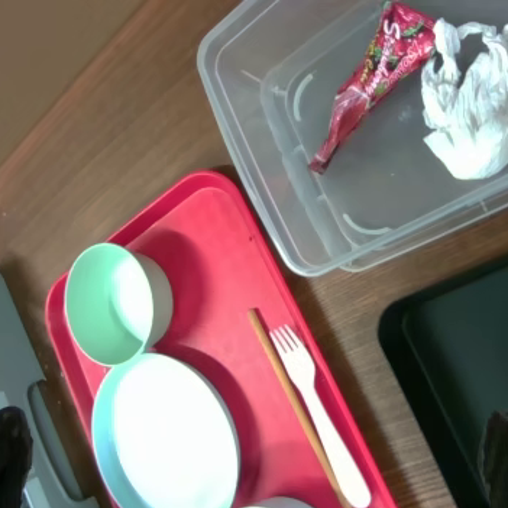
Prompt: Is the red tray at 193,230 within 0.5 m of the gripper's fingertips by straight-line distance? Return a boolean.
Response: true

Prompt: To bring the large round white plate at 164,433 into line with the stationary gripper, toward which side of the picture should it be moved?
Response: right

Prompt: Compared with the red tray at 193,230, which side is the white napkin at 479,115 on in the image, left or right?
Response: right

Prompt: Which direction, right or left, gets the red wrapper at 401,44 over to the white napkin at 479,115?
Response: right

